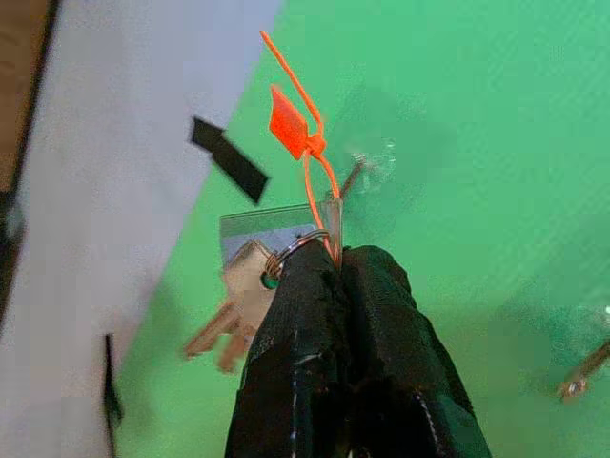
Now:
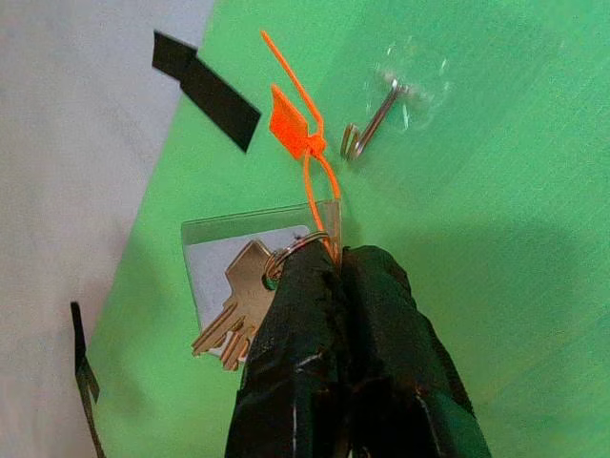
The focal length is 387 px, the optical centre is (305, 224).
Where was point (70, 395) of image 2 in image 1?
[93, 421]
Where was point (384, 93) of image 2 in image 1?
[351, 165]
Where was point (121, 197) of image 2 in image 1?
[157, 242]
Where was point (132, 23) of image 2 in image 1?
[177, 109]
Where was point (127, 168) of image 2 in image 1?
[164, 218]
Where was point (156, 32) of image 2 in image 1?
[195, 118]
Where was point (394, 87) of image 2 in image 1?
[357, 161]
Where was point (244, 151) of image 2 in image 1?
[256, 202]
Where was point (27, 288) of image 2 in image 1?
[64, 323]
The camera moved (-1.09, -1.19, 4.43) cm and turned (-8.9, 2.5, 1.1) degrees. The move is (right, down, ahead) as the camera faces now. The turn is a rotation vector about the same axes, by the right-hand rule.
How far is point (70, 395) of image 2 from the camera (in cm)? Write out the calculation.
In image 1: (93, 421)
Lens distortion: small
With the camera's turn undone = (93, 421) rotated by (8.9, -2.5, -1.1) degrees = (88, 358)
Disparity in y = 358 − 395 = -37 px
Pixels from centre = 358 − 224 = 134 px
Depth = (focal length × move down − pixels from centre × move ahead) / disparity = (387 × (-1.19) − 134 × 4.43) / (-37) = (-460.53 − 593.62) / (-37) = -1054.15 / (-37) = 28.5 cm
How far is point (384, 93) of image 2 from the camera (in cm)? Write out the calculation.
In image 1: (351, 165)
Lens distortion: small
With the camera's turn undone = (351, 165) rotated by (8.9, -2.5, -1.1) degrees = (334, 101)
Disparity in x = 334 − 384 = -50 px
Pixels from centre = 334 − 305 = 29 px
Depth = (focal length × move right − pixels from centre × move ahead) / disparity = (387 × (-1.09) − 29 × 4.43) / (-50) = (-421.83 − 128.47) / (-50) = -550.3 / (-50) = 11.0 cm
